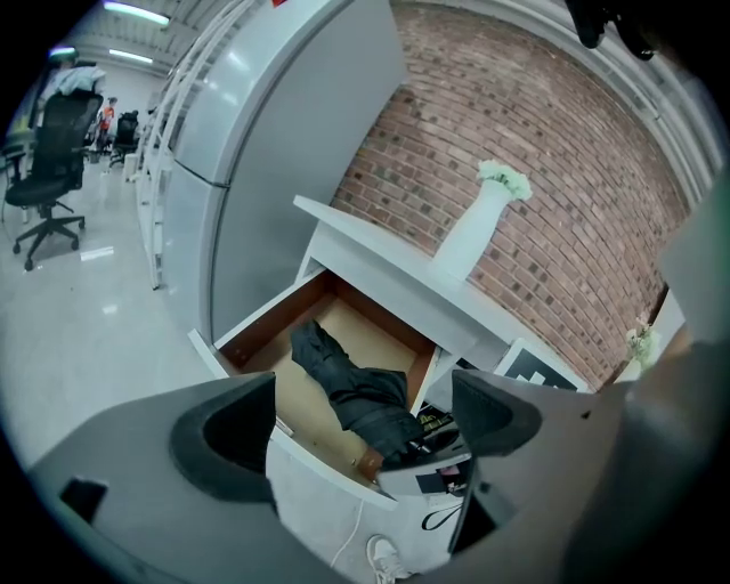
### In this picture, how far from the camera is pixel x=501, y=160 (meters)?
about 0.528 m

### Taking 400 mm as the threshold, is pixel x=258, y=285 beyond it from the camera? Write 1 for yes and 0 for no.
1

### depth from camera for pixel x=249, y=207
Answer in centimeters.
about 41.4 cm

